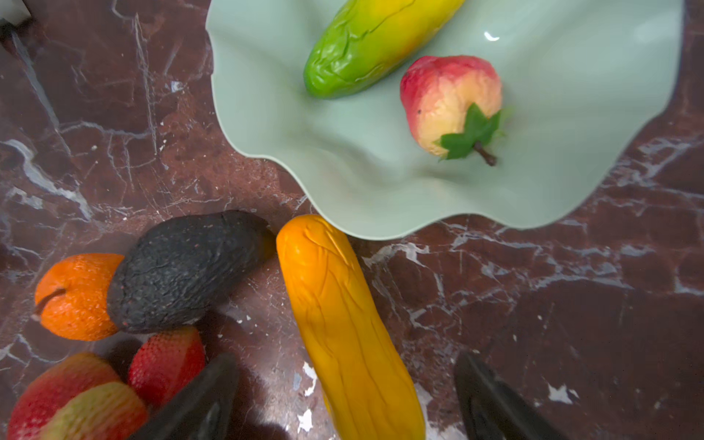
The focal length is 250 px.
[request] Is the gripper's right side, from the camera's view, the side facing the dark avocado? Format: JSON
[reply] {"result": "no"}
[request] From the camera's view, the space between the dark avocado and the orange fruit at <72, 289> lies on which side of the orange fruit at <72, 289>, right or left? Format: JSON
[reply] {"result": "right"}
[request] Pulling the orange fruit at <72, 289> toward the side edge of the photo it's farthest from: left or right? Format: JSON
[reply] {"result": "right"}
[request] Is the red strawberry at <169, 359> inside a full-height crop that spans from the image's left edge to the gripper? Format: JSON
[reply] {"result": "yes"}
